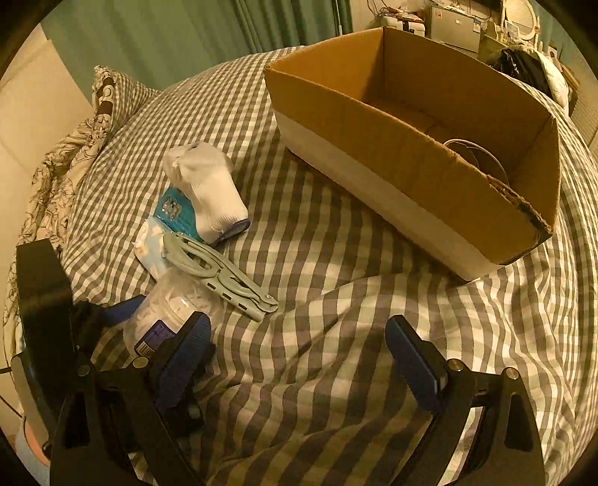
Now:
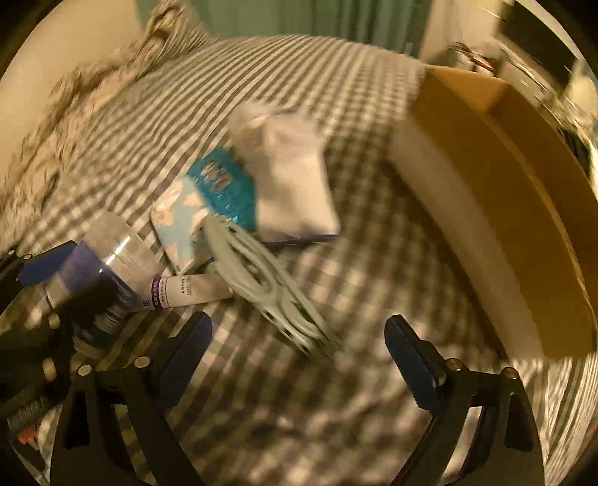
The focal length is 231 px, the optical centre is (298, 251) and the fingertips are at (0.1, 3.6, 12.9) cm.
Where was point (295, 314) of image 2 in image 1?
[233, 284]
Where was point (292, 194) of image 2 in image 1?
[209, 202]
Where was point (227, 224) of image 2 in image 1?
[182, 237]
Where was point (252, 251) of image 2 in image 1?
[201, 251]
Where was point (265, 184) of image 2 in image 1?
[195, 202]
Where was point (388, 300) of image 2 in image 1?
[304, 255]
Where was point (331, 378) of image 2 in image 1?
[268, 328]
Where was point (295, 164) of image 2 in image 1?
[207, 182]
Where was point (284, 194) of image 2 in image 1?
[205, 204]
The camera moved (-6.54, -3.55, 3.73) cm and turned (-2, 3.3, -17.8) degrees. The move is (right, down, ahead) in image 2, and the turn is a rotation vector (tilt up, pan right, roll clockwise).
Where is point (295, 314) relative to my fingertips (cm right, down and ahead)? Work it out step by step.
In image 1: (233, 284)
Lens distortion: small
Without the rotation = (233, 284) rotated by (2, -3.3, 17.8) degrees = (213, 253)
Shift in x = 213 - 295 = -82 px
Pixels from centre = 213 - 298 = -85 px
Depth = (focal length · move right - pixels from centre · move ahead) / shift = (231 · (-6.54) - (-85) · 3.73) / (-82) = (-1510.74 - (-317.05)) / (-82) = -1193.69 / (-82) = 14.6 cm
Right of the camera = (x - centre x) · depth / focal length = (295 - 298) · 14.6 / 231 = -0.2 cm
Down from the camera = (y - centre y) · depth / focal length = (314 - 251) · 14.6 / 231 = 4.0 cm
Offset = (right, down, depth) - fingertips = (-0.2, 4.0, 14.6) - (0.1, 3.6, 12.9) = (-0.3, 0.4, 1.7) cm
Between the fingers? maybe
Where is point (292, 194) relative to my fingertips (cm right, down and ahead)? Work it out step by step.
In image 1: (209, 202)
Lens distortion: too large to triangulate
Estimated depth ≈ 14.4 cm
Right of the camera = (x - centre x) · depth / focal length = (292 - 298) · 14.4 / 231 = -0.4 cm
Down from the camera = (y - centre y) · depth / focal length = (194 - 251) · 14.4 / 231 = -3.6 cm
Offset = (right, down, depth) - fingertips = (-0.4, -3.6, 14.4) - (0.1, 3.6, 12.9) = (-0.5, -7.2, 1.5) cm
Between the fingers? no
